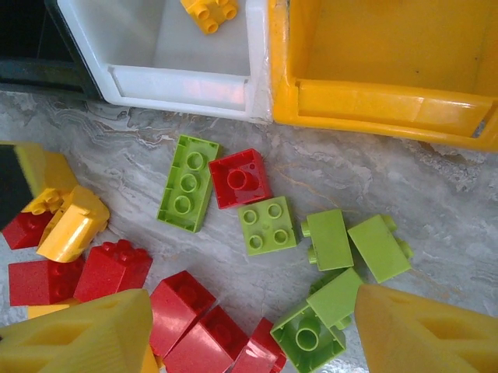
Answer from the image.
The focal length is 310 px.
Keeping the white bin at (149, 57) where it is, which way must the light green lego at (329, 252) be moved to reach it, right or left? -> left
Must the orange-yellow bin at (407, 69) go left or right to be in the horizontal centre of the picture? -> left
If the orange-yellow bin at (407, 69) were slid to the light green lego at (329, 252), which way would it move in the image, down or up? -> down
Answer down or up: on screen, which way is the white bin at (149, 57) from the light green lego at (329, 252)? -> up
